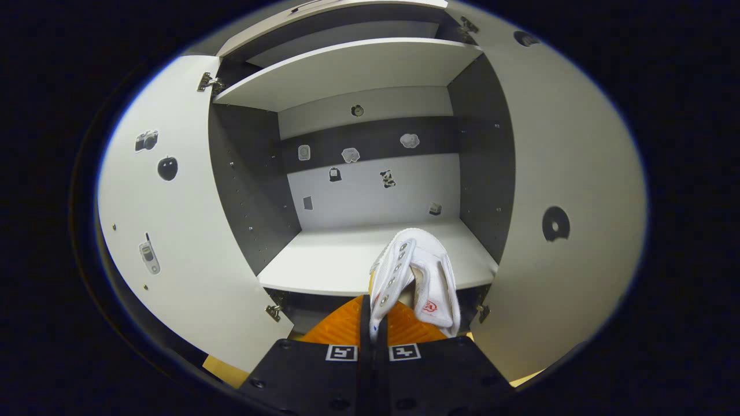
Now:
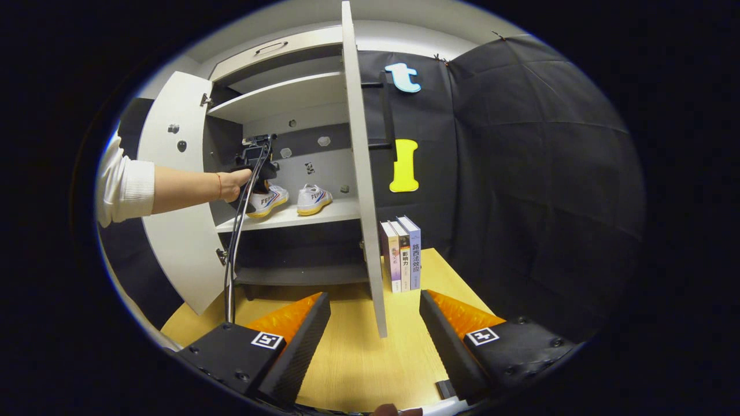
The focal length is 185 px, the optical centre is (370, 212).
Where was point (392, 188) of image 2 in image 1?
hidden
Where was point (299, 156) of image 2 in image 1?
[372, 161]
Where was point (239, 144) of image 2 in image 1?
[276, 142]
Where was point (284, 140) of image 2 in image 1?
[346, 136]
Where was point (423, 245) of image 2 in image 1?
hidden
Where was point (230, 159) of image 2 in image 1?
[266, 164]
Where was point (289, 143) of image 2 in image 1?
[354, 140]
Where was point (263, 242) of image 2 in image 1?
hidden
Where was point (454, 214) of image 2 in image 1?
hidden
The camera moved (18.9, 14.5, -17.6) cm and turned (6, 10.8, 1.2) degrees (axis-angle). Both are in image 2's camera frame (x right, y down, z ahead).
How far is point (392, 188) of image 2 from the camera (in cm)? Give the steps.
Same point in image 1: hidden, so can't triangulate
Depth by eye ≈ 88.7 cm
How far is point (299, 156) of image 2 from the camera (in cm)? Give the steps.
Same point in image 1: (372, 161)
Lens distortion: too large to triangulate
Depth by eye ≈ 65.6 cm
